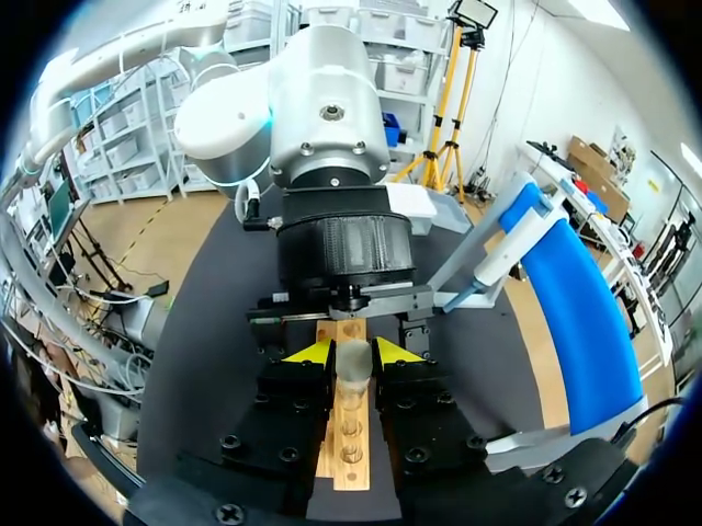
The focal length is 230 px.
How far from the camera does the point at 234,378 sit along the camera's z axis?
27.9 centimetres

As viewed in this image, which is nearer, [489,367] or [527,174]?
[527,174]

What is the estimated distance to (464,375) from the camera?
306mm

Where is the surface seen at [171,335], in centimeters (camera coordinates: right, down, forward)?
(-33.5, 14.5, 30.2)

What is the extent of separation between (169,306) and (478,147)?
307.7 centimetres

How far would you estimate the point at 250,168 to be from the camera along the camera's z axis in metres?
0.23

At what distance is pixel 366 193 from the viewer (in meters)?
0.14

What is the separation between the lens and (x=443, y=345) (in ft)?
1.13

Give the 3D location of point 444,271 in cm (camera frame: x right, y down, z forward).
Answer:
(13.8, 2.4, 34.2)

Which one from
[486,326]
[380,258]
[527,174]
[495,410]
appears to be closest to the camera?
[380,258]

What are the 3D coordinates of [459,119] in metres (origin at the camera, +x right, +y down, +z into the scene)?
(0.838, -1.107, 1.511)

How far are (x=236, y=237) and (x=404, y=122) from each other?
2.03 metres

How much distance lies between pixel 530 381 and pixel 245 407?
477mm

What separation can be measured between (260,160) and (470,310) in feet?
1.38

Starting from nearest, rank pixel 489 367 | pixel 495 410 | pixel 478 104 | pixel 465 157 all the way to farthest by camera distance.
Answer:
pixel 495 410 < pixel 489 367 < pixel 478 104 < pixel 465 157

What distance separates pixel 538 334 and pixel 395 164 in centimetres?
180.6

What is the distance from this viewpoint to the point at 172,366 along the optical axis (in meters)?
0.27

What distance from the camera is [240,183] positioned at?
221mm

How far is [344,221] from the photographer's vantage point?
8.7cm

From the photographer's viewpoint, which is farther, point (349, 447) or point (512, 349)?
point (512, 349)

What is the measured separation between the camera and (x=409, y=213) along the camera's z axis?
487 mm

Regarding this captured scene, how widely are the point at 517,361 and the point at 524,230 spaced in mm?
292

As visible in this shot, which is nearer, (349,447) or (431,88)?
(349,447)
